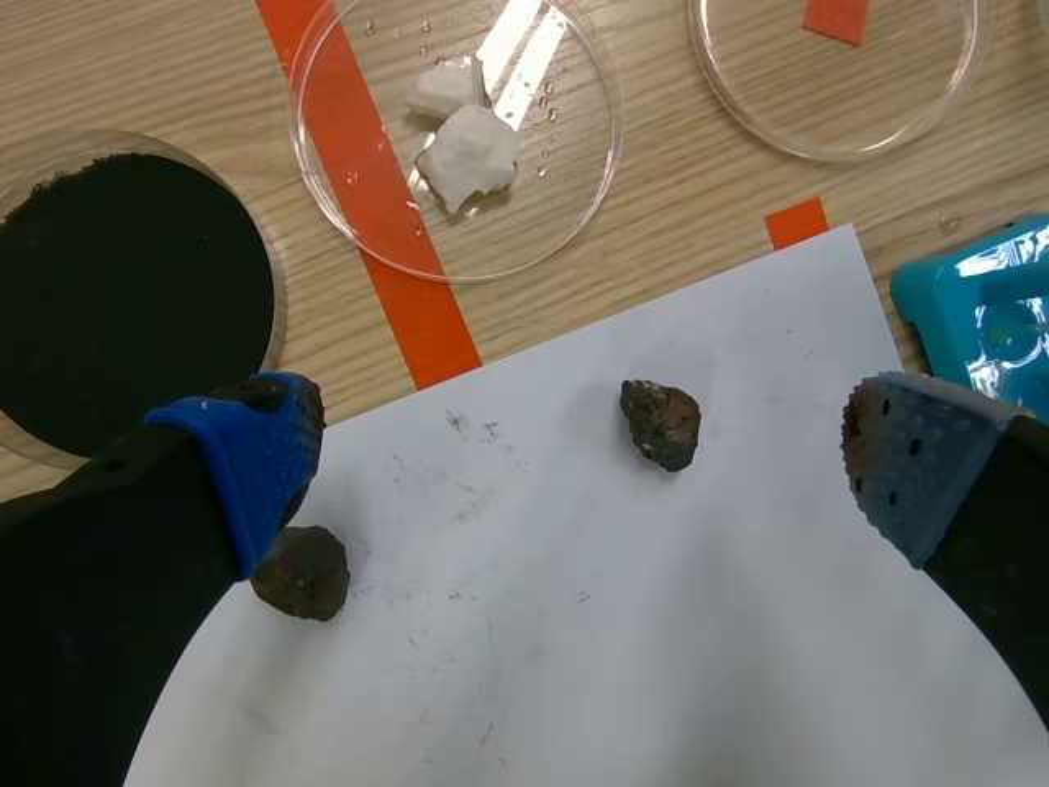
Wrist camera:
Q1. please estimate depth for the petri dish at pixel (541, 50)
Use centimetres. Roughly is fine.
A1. about 19 cm

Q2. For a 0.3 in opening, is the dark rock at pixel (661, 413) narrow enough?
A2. no

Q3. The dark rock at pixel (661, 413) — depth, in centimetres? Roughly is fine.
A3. about 17 cm

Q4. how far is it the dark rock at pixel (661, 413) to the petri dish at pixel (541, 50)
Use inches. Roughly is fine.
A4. about 4 in

